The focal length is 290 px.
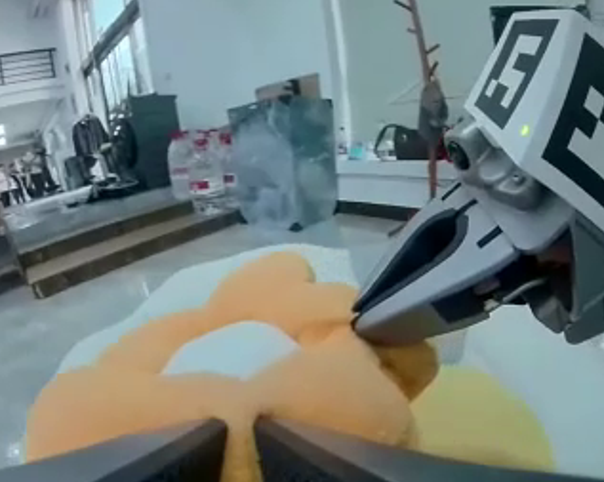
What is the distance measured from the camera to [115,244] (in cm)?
152.2

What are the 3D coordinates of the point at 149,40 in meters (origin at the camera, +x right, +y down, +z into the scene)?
(-1.771, -2.605, 2.969)

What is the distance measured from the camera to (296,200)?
71.37 inches

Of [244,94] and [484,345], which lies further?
[244,94]

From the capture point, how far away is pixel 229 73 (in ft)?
8.065

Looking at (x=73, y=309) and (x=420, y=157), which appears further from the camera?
(x=420, y=157)

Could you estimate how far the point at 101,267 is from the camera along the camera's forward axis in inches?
53.21

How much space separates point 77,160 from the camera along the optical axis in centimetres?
555.6

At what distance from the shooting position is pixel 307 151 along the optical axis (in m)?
1.831

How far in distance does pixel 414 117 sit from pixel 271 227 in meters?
1.215

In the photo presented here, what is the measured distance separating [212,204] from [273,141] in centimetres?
68.2

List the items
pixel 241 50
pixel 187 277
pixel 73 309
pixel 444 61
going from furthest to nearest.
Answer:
pixel 241 50 > pixel 444 61 > pixel 73 309 > pixel 187 277

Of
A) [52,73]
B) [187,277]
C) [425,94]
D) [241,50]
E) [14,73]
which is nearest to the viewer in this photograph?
[187,277]

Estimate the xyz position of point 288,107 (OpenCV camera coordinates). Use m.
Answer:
(-0.057, -0.774, 1.629)

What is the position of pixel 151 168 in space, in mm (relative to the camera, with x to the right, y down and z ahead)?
(-1387, -720, 2459)

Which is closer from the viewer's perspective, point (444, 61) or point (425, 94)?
point (425, 94)

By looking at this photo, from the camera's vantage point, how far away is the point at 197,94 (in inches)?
110.10

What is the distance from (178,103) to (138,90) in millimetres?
1635

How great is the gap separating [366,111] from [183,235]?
156.7cm

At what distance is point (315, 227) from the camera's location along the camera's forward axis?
1.945 metres

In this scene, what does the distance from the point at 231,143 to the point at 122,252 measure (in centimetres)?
107.0

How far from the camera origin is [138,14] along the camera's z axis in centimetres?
338.5

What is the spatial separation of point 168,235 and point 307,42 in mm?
1707
